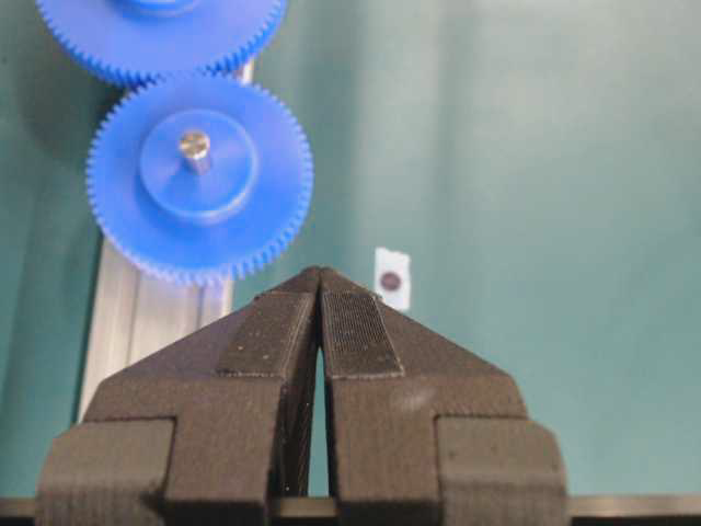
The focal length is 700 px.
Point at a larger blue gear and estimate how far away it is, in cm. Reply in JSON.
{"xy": [213, 227], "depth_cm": 28.6}
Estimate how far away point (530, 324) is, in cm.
35.9
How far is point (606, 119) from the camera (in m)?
0.39
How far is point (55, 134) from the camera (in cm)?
35.1
